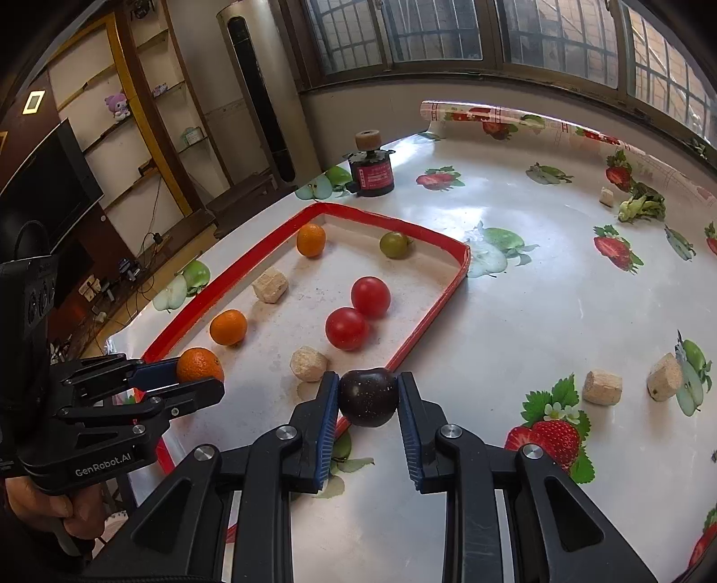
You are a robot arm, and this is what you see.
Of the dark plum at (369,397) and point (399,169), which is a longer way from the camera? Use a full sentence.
In terms of distance to the camera, between the dark plum at (369,397) and point (399,169) the larger belongs to point (399,169).
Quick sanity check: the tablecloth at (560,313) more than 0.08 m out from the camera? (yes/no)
Yes.
